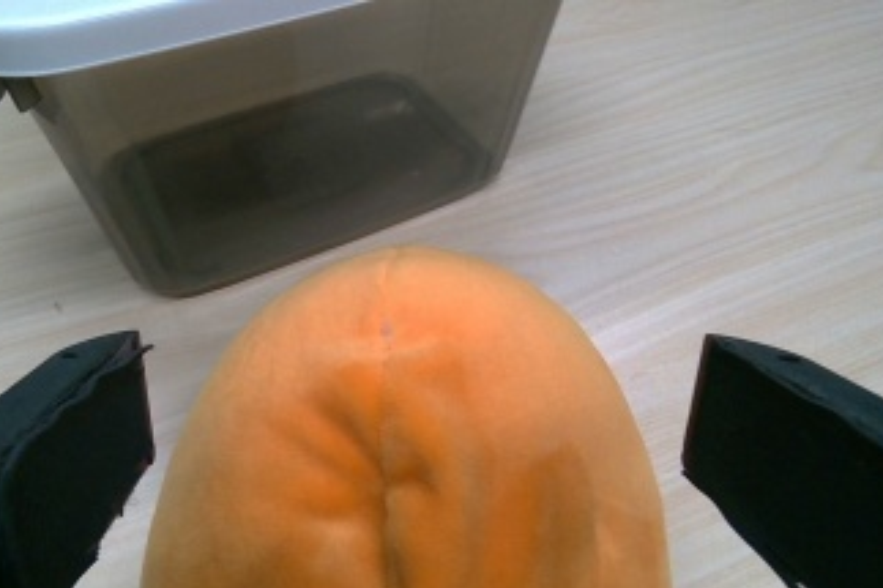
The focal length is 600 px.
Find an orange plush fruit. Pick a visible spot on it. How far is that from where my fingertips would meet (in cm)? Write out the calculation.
Where the fingertips would meet: at (414, 368), depth ~ 11.4 cm
Orange plush fruit: at (405, 466), depth ~ 11.2 cm
Ahead = object depth - fingertip depth = 11.2 - 11.4 = -0.2 cm
Right of the fingertips ~ -0.2 cm
Down from the fingertips ~ 1.9 cm
Distance = sqrt(ahead**2 + right**2 + down**2) = sqrt((-0.2)**2 + (-0.2)**2 + 1.9**2) = 1.9 cm
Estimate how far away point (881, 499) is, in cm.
6.4
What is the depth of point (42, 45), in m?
0.147
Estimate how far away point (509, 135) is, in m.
0.285
